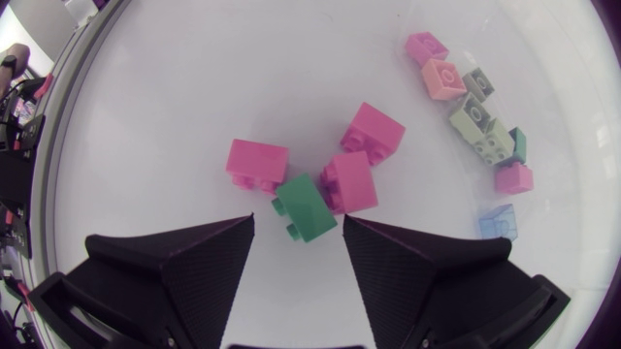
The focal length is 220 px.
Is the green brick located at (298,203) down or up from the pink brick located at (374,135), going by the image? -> Down.
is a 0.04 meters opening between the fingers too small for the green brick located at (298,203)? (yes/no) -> No.
